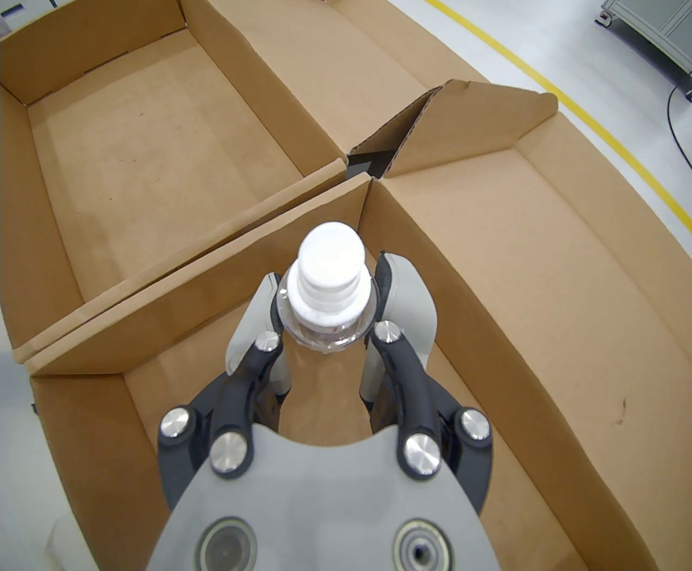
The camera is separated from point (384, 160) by 6.2 inches.
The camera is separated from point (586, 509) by 5.0 inches.
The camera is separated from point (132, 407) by 6.6 inches.
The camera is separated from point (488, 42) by 50.3 inches.
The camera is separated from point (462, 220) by 6.3 inches.
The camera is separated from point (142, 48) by 10.8 inches.
